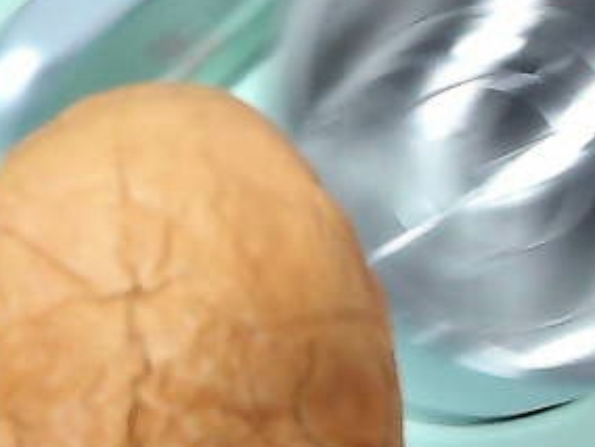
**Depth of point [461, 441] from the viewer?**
31.2 centimeters

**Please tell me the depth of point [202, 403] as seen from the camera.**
9.4 centimeters

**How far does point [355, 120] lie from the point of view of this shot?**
30.2 centimeters

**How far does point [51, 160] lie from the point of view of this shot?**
10.6 centimeters

